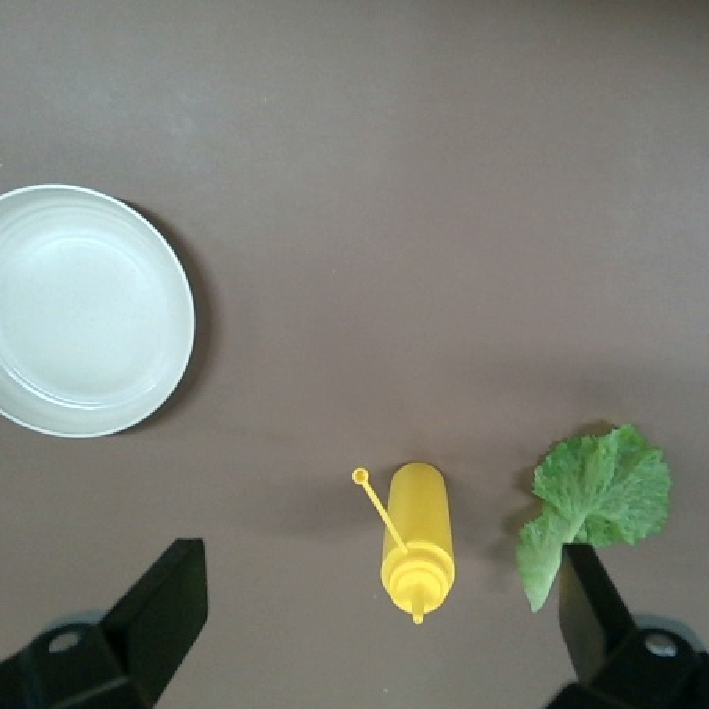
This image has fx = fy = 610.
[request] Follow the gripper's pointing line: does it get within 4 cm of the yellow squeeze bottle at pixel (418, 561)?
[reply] no
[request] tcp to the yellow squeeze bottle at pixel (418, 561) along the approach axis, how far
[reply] 20.2 cm
